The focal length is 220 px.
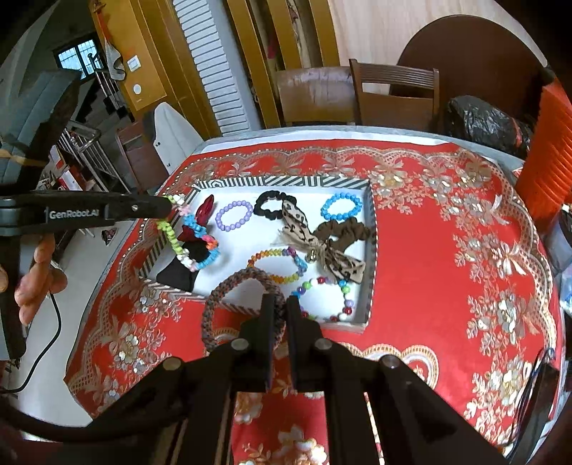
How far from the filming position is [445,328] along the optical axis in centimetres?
18.6

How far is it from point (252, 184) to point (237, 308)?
232 millimetres

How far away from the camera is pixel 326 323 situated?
20.6 centimetres

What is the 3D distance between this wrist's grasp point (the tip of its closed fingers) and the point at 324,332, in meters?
0.126

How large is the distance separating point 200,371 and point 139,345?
0.279 meters

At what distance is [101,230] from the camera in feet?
6.563

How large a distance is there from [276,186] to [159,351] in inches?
12.73

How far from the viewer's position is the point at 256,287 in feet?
0.911

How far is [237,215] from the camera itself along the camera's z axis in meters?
0.372

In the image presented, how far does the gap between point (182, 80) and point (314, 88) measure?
682mm

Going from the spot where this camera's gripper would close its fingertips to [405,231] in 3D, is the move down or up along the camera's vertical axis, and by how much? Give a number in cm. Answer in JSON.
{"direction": "up", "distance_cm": 5.5}

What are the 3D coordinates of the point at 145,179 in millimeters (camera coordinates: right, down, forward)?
(-724, -359, 1021)

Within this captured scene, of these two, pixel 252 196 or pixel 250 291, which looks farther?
pixel 252 196

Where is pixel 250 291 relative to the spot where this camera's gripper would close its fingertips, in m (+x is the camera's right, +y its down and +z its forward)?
(-0.035, 0.024, 0.147)

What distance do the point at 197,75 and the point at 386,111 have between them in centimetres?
93.7

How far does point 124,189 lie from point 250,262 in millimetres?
2414

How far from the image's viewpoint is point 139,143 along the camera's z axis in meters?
0.878

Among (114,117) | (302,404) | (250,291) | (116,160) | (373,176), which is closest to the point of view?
(302,404)

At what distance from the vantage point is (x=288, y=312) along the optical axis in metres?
0.107

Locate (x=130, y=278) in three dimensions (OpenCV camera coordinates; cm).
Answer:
(-27.4, 6.3, 34.3)

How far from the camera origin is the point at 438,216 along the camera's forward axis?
0.282 m

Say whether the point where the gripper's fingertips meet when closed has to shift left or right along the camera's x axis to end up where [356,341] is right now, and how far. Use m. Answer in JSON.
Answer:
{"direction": "right", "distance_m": 0.087}

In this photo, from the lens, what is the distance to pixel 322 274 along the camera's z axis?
0.880ft

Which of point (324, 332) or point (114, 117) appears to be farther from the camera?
point (114, 117)

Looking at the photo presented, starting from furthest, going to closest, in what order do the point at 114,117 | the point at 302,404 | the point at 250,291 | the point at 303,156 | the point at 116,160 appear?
the point at 114,117 → the point at 116,160 → the point at 303,156 → the point at 250,291 → the point at 302,404

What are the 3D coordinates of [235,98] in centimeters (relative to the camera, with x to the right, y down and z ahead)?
(-21.0, -75.5, 94.2)

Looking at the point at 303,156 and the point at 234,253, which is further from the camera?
the point at 303,156
